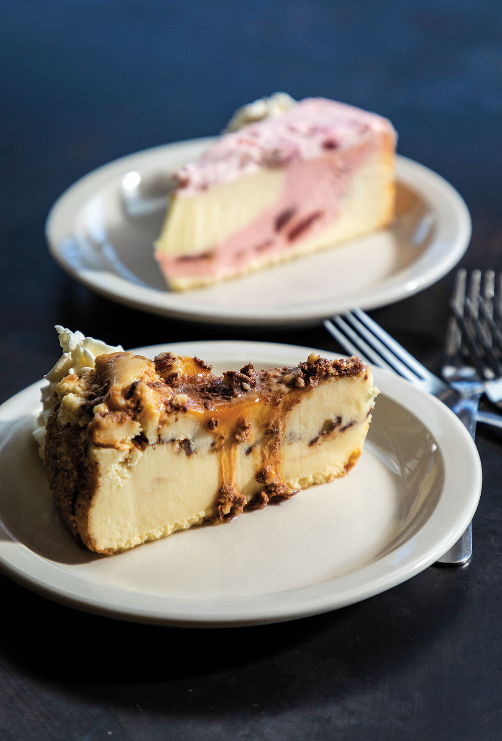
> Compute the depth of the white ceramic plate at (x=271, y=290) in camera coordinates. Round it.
56 centimeters.
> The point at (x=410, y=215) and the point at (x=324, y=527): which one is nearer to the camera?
The point at (x=324, y=527).
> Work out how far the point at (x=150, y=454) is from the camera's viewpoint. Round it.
38 centimeters.
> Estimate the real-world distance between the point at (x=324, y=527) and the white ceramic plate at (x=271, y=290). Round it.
19 centimeters.
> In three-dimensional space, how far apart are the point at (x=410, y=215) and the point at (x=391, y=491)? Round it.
24 centimeters.
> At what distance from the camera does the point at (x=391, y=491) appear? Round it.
41 centimeters.
